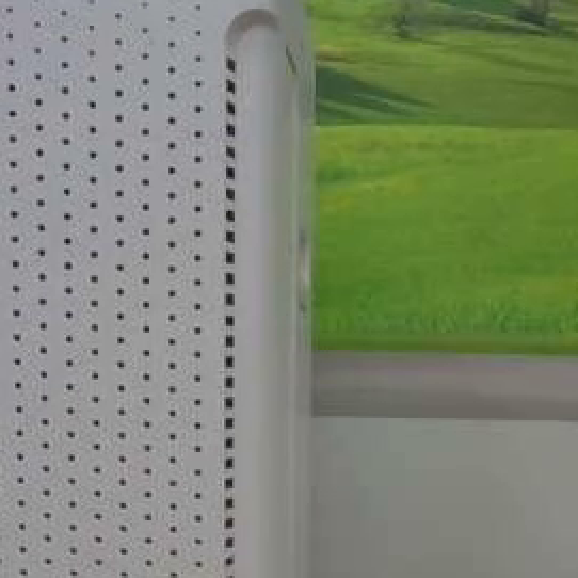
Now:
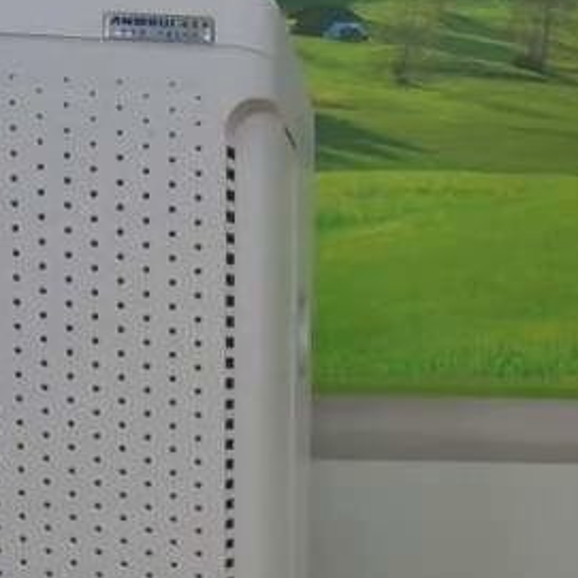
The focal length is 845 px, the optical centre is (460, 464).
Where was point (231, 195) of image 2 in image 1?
[231, 107]
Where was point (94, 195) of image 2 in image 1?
[93, 106]
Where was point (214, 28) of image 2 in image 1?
out of view
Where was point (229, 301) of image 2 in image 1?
[229, 216]
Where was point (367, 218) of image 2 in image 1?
[368, 172]
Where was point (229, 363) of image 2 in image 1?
[228, 287]
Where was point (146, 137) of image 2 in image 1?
[145, 47]
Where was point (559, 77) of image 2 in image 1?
[561, 31]
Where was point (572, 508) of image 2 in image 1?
[574, 466]
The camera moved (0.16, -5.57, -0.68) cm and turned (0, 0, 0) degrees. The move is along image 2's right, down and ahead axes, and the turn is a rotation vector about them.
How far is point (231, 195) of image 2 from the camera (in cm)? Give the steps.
Same point in image 1: (231, 107)
Lens distortion: small
Corrected for the turn = (231, 107) rotated by (0, 0, 0) degrees = (231, 107)
Shift in y = 107 - 195 = -88 px
Pixels from centre = 107 - 464 = -357 px
Depth = (focal length * move down - pixels from centre * move ahead) / shift = (845 * (-5.57) - (-357) * (-0.68)) / (-88) = (-4706.65 - 242.76) / (-88) = -4949.41 / (-88) = 56.2 cm
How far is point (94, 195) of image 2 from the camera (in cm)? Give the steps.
Same point in image 1: (93, 106)
Lens distortion: small
Corrected for the turn = (93, 106) rotated by (0, 0, 0) degrees = (93, 106)
Shift in y = 106 - 195 = -89 px
Pixels from centre = 106 - 464 = -358 px
Depth = (focal length * move down - pixels from centre * move ahead) / shift = (845 * (-5.57) - (-358) * (-0.68)) / (-89) = (-4706.65 - 243.44) / (-89) = -4950.09 / (-89) = 55.6 cm
